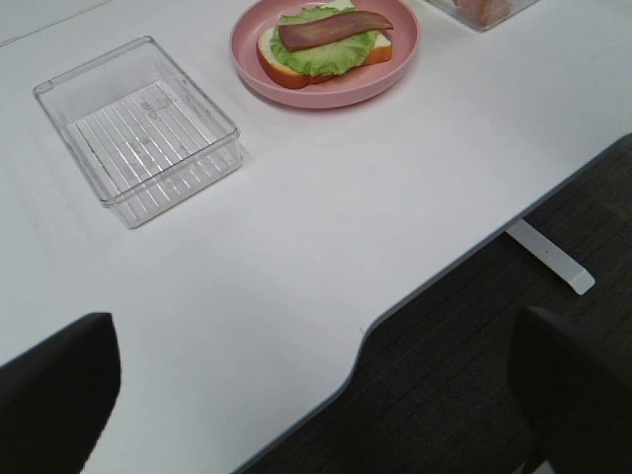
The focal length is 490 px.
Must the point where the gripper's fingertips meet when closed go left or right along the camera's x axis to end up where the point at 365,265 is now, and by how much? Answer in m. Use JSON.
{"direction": "right", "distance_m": 0.043}

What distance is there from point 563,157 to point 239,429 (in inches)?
14.42

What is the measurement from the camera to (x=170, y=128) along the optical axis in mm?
516

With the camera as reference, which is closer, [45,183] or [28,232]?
[28,232]

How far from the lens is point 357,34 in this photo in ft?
1.753

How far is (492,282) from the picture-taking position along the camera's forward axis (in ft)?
3.788

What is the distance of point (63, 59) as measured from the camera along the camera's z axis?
0.600 meters

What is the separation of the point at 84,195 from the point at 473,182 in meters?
0.367

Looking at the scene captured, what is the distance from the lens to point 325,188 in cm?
45.6

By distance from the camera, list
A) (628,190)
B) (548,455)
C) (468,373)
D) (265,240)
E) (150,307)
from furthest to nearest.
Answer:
(628,190)
(468,373)
(265,240)
(150,307)
(548,455)

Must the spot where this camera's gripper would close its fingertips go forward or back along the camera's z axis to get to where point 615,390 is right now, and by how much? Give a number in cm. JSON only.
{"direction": "back", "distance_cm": 3.7}

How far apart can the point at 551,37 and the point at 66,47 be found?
580mm

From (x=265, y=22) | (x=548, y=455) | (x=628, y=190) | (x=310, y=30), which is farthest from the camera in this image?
(x=628, y=190)

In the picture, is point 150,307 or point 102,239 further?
point 102,239

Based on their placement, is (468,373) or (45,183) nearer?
(45,183)

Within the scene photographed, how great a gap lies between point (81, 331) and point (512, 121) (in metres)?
0.470

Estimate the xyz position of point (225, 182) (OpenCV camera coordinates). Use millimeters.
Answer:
(-85, -32, 469)

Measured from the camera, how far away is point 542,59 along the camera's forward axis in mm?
538

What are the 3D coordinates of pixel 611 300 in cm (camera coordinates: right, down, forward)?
(67.3, 19.3, 111.3)

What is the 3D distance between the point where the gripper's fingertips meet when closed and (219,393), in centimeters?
25.9

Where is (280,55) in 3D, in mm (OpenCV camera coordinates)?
(-36, -172, 527)

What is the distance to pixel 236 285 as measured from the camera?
0.402 m

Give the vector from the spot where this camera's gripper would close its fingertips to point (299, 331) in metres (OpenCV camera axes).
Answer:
(-0.011, 0.058, 0.254)

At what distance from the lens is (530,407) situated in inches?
4.40

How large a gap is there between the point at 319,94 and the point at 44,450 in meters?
0.436

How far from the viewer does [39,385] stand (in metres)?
0.088

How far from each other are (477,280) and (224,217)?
0.870m
